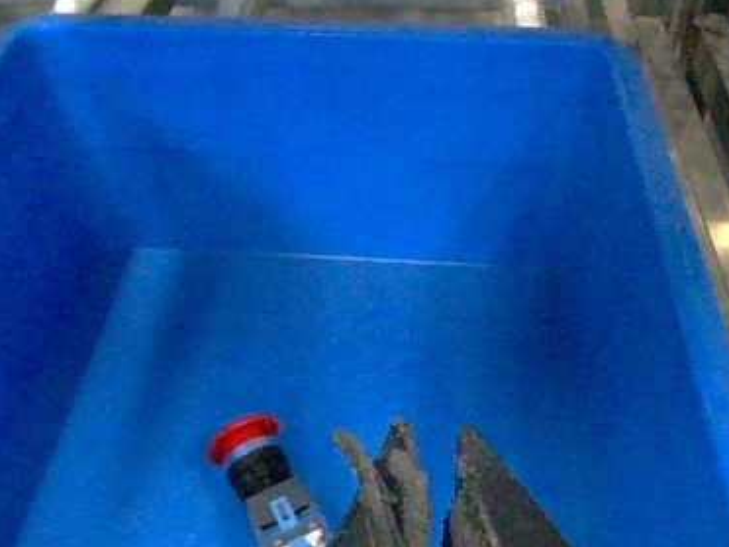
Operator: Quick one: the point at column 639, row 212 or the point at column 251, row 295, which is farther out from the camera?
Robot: The point at column 251, row 295.
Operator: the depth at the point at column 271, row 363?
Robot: 19.2 inches.
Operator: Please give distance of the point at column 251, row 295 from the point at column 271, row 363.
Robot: 2.4 inches.
